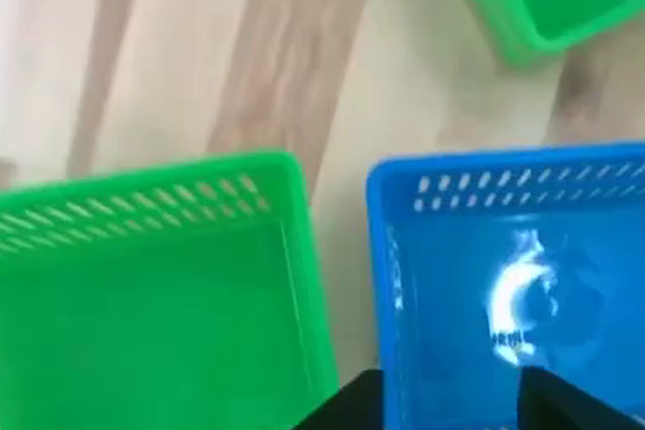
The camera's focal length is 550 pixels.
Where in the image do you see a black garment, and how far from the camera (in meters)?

This image doesn't seem to have a black garment in it.

Looking at the image, how far left or right of the fingertips is the blue basket @ (610, 313)?

0.083 m to the right

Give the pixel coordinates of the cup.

No cup in view, so I can't say.

